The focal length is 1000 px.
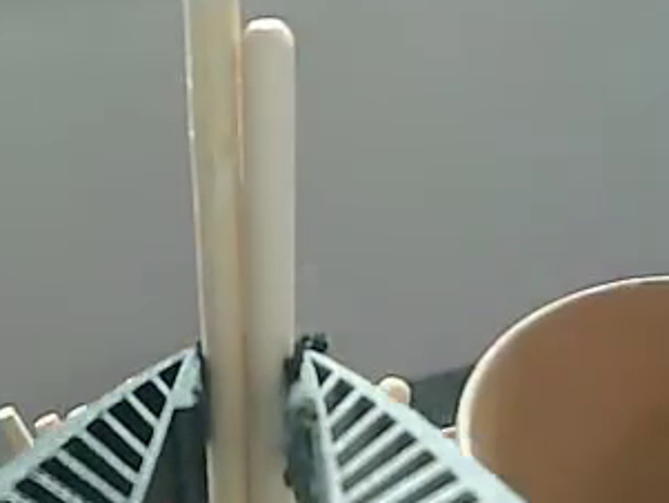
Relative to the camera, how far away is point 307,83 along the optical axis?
1.245 feet

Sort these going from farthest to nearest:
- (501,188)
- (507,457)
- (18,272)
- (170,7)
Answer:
(501,188), (18,272), (170,7), (507,457)

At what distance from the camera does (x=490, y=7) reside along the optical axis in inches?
15.20

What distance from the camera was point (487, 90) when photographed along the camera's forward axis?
1.323 feet

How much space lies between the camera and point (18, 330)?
39.3cm

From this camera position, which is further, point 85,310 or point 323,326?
point 323,326

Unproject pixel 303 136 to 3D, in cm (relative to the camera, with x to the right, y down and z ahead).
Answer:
(-1.2, -4.5, 39.0)

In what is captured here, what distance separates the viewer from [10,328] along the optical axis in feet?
1.284

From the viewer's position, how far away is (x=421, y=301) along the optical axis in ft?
1.458

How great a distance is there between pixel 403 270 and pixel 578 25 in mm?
121

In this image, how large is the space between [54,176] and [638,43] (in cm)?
23.7

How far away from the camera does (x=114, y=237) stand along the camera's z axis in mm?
386

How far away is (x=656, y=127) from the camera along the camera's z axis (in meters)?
0.436

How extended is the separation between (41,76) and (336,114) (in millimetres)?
113

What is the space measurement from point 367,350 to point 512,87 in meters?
0.130

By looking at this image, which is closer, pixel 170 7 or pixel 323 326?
pixel 170 7

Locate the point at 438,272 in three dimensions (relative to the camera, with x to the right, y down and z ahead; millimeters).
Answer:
(45, 9, 439)

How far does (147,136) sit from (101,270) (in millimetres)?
59

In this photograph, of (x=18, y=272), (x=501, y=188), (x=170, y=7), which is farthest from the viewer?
(x=501, y=188)

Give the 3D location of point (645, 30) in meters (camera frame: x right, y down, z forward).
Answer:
(0.123, -0.088, 0.411)

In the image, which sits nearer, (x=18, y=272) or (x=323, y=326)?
(x=18, y=272)

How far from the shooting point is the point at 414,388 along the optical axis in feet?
1.521

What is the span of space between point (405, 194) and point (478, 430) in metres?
0.242
